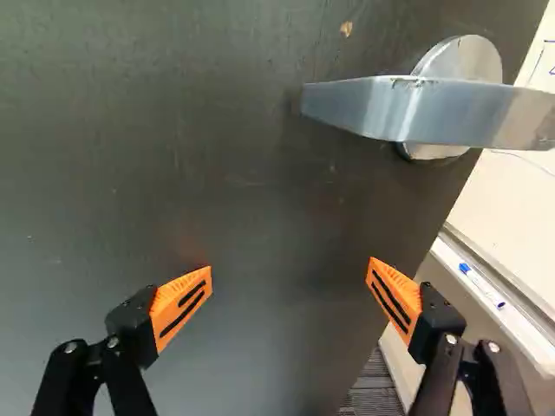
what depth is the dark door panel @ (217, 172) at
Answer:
19.5 cm.
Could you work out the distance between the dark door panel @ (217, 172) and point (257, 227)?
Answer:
7.0 cm.
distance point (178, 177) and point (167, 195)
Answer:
2.0 cm.
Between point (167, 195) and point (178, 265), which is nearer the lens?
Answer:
Point (167, 195).
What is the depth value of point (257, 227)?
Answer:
22.4 cm.
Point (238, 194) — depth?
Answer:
20.7 cm.
